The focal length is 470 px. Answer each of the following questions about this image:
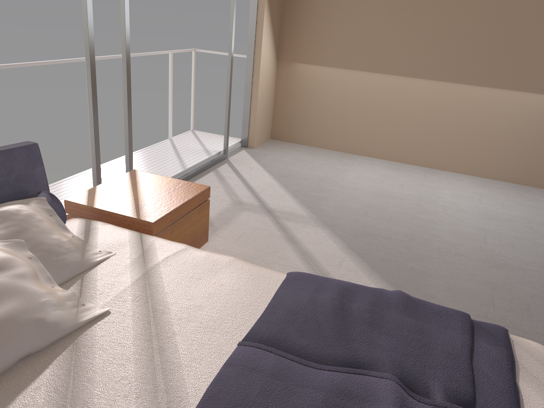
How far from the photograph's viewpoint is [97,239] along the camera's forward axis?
7.02ft

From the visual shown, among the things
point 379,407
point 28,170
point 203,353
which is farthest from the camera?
point 28,170

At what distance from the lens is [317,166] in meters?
5.38

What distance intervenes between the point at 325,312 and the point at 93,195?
1556 millimetres

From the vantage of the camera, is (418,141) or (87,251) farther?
(418,141)

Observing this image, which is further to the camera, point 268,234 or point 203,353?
point 268,234

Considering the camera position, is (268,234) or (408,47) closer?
(268,234)

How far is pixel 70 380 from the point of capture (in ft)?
4.48

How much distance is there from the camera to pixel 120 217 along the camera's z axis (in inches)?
96.0

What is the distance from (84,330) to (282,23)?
16.5 ft

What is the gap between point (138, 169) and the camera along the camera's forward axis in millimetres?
4551

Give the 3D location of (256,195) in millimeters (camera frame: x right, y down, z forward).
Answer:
(-141, -77, 4384)

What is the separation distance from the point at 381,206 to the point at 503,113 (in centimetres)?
205

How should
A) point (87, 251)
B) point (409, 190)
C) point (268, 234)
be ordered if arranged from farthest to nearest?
point (409, 190) > point (268, 234) > point (87, 251)

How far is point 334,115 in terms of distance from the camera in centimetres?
592

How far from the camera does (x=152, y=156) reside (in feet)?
16.2

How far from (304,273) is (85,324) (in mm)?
899

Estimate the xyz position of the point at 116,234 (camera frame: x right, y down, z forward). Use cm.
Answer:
(-73, 14, 221)

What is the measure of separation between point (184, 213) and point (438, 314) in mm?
1478

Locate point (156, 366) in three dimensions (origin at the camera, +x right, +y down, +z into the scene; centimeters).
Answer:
(-35, 50, 145)

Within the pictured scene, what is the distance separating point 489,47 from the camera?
16.7ft

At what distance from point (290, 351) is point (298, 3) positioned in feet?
16.4

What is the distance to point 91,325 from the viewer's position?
1.60m
